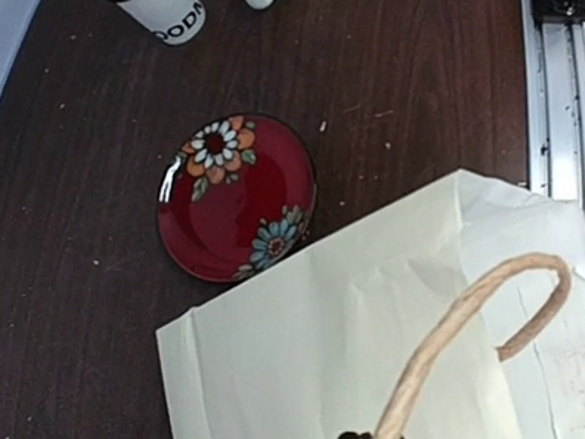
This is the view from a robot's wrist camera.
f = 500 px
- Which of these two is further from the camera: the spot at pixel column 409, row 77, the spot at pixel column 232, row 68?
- The spot at pixel column 232, row 68.
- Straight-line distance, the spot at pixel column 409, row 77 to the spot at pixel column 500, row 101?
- 86 mm.
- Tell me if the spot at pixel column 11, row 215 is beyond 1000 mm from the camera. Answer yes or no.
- No.
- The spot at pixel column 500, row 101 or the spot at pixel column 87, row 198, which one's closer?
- The spot at pixel column 500, row 101.
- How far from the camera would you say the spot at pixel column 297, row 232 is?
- 412 mm.
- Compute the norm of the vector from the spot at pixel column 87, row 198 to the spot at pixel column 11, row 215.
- 140 mm.
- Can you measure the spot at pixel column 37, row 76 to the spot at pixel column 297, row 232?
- 476 mm.
